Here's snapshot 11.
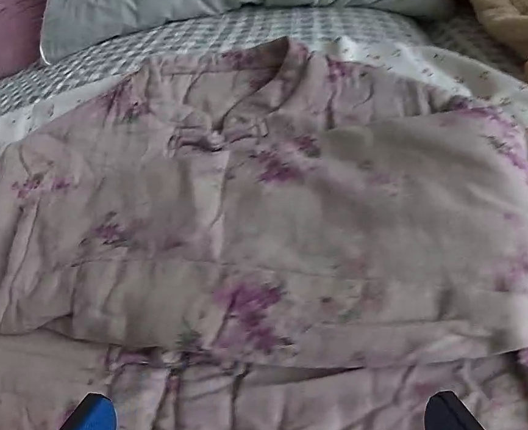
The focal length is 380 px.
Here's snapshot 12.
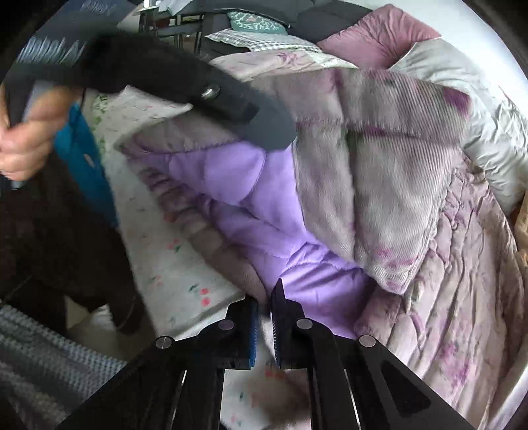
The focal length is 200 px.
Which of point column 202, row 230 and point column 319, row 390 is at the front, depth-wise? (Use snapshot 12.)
point column 319, row 390
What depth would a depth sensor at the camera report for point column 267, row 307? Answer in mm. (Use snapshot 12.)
95 mm
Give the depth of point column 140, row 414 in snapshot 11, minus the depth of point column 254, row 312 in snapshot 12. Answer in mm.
110 mm
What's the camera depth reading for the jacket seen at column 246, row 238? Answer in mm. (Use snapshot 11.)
243 mm
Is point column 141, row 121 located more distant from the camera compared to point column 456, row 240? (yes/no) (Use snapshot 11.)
yes
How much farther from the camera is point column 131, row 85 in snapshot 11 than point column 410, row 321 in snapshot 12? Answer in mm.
276 mm
